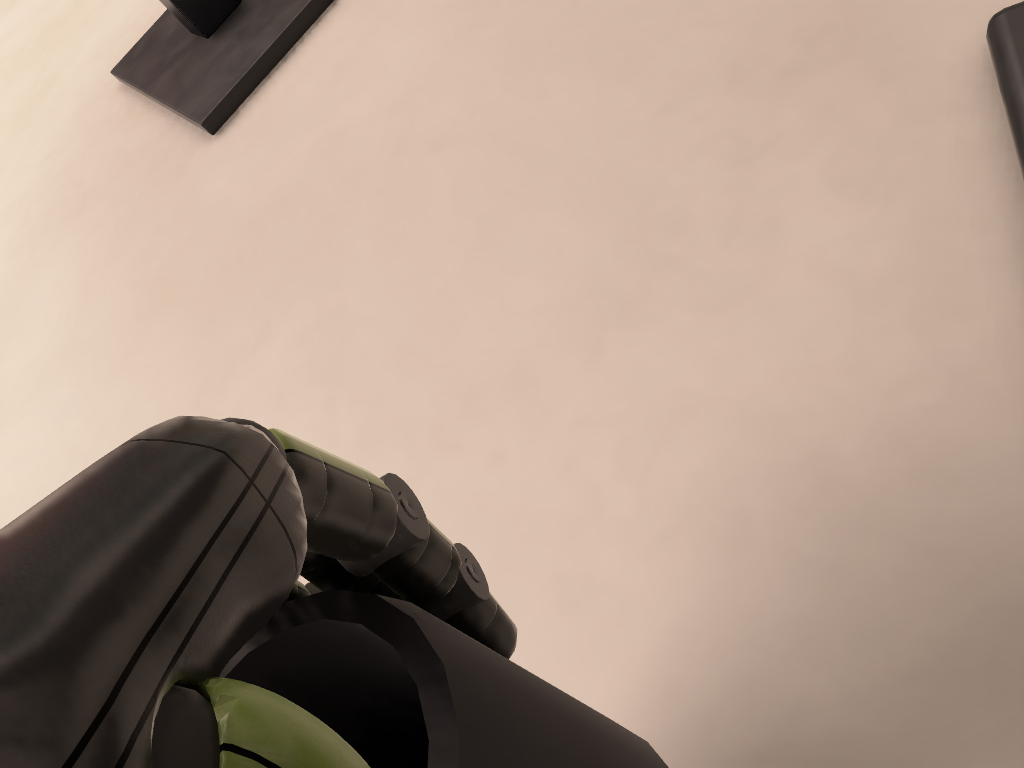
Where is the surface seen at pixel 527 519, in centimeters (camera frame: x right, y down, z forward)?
(0.6, 5.4, 35.2)

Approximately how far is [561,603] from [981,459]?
14.8 cm

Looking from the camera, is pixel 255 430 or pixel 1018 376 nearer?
pixel 255 430

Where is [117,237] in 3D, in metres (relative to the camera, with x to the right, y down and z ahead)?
(-0.331, -0.123, 0.743)

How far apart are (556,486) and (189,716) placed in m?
0.267

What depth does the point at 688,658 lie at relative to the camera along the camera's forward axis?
0.287m

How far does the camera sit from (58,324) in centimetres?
71.3

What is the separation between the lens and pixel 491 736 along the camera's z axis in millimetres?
148

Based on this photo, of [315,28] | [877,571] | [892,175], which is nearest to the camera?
[877,571]

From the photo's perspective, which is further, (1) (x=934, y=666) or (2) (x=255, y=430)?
(1) (x=934, y=666)

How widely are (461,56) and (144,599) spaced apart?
54.4 cm

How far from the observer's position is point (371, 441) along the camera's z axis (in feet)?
1.405

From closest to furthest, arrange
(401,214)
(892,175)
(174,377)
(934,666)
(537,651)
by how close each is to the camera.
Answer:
(934,666) < (537,651) < (892,175) < (401,214) < (174,377)

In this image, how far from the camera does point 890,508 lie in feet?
0.908

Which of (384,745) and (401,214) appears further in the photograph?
(401,214)

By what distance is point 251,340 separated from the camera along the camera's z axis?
53.8 cm

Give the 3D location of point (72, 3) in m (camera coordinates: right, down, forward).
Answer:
(-0.660, -0.572, 1.329)

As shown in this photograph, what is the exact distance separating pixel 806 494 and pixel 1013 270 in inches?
4.03

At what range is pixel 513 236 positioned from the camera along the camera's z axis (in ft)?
1.484

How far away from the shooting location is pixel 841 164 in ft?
1.182

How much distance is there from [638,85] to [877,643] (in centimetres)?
31.1

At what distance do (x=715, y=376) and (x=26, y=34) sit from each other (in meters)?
1.457

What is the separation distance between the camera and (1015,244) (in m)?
0.301
